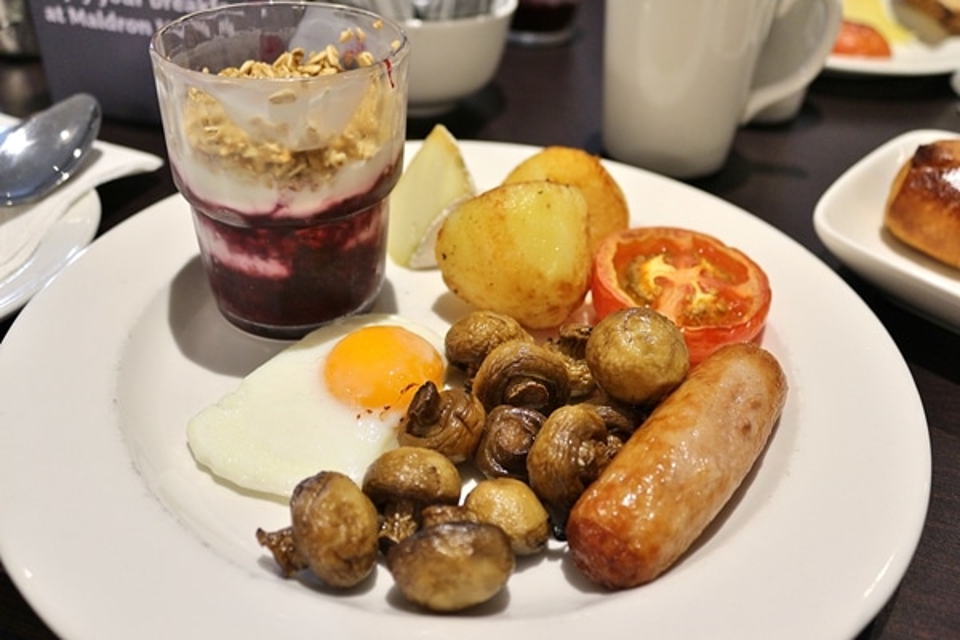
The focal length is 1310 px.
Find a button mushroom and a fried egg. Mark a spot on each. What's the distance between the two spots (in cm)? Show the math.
Button mushroom: pixel (452, 565), depth ~ 32.1 cm
Fried egg: pixel (319, 405), depth ~ 39.7 cm
Offset in the image plane ~ 5.4 cm
Depth offset = 39.7 - 32.1 = 7.6 cm
Straight-line distance = sqrt(offset in the image plane**2 + depth offset**2) = sqrt(5.4**2 + 7.6**2) = 9.3 cm
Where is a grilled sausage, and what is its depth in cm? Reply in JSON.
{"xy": [679, 468], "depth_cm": 34.3}
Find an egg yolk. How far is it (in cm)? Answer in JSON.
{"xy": [381, 367], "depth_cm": 40.3}
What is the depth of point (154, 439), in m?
0.387
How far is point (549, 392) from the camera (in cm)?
38.6
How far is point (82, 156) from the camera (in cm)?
49.5
